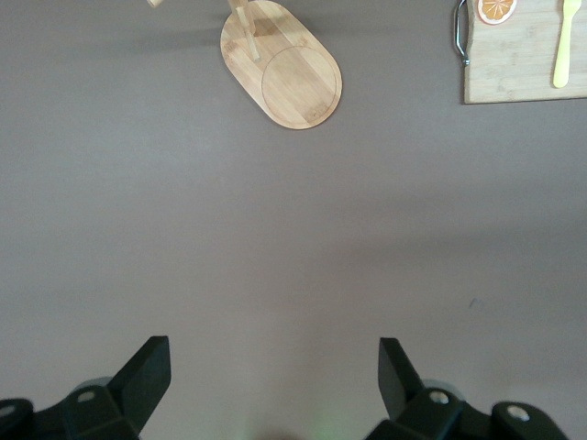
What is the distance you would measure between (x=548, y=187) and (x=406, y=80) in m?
0.31

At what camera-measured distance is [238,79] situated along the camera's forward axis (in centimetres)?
56.6

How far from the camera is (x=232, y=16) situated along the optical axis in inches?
21.68

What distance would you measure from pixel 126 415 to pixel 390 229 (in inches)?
21.70

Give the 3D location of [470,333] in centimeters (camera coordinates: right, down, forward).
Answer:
(32.1, 20.3, 65.4)

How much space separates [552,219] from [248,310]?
1.846ft

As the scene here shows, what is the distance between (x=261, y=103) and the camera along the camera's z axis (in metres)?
0.57

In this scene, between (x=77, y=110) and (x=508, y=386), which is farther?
(x=508, y=386)

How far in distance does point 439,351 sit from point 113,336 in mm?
603

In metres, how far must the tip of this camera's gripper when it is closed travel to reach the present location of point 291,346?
0.52

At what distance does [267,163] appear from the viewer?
59.7 centimetres

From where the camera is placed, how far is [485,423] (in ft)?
0.33

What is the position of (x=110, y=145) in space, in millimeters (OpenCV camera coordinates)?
(-309, -131, 587)

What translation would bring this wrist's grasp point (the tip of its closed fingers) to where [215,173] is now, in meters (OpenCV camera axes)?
(-0.126, -0.147, 0.434)

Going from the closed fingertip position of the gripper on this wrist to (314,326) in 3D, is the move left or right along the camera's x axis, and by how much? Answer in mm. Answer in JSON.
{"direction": "right", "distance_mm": 42}

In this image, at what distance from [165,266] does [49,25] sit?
424mm

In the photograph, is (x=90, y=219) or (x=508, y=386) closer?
(x=90, y=219)

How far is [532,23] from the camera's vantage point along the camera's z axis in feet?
1.81

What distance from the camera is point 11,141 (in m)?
0.58

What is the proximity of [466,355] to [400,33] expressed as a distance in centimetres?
58.0

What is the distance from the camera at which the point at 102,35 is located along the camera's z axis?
559mm

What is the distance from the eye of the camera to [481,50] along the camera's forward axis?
0.56 meters

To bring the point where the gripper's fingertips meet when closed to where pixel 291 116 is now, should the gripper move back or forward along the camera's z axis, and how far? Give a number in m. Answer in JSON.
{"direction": "forward", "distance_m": 0.411}

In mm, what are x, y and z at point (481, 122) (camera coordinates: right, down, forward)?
(309, -170, 591)

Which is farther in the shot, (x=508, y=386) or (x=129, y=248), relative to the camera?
(x=508, y=386)
